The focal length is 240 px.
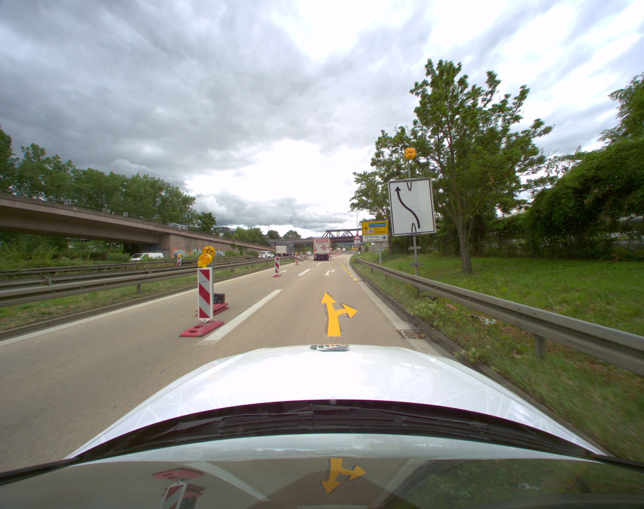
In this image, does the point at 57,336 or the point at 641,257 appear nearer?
the point at 57,336

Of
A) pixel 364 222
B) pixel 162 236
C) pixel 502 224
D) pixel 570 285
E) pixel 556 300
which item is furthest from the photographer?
pixel 162 236

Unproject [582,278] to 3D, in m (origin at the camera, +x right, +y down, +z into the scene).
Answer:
(7.21, 0.71, 6.79)

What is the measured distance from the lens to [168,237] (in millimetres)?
41631

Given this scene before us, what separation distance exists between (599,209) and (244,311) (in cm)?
1373

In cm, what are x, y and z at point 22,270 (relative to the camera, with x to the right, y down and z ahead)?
(-1825, 100, 1448)

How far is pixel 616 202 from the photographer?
887cm

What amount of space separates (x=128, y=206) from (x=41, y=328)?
5463 cm

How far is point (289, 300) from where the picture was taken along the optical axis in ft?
25.7

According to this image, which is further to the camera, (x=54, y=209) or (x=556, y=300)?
(x=54, y=209)

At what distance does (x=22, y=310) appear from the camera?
6.19 metres

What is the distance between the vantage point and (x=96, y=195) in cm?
4760

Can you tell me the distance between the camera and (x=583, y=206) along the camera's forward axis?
9709 mm

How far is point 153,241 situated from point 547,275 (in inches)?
1941

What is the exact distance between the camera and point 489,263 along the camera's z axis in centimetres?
1241

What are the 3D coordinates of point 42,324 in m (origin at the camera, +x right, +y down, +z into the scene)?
(-6.10, 1.52, 5.18)

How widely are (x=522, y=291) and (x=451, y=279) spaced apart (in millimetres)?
3269

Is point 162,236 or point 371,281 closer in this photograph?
point 371,281

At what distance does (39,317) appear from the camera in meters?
5.59

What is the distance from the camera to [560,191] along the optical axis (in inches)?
373

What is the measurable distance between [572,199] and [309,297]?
11658mm

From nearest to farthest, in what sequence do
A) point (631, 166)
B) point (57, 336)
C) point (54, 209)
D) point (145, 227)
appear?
point (57, 336) < point (631, 166) < point (54, 209) < point (145, 227)

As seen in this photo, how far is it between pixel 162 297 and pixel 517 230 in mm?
18167
